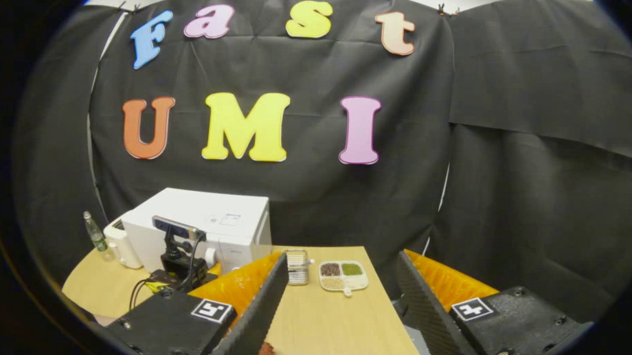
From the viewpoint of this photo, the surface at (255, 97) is 83.9 centimetres away.
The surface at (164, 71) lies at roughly 73.0 centimetres from the camera.
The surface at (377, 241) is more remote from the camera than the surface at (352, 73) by 18.1 centimetres.
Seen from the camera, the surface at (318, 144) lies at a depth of 88.5 centimetres.
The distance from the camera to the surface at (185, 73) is 74.8 centimetres.
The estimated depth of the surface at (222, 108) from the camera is 82.4 centimetres.
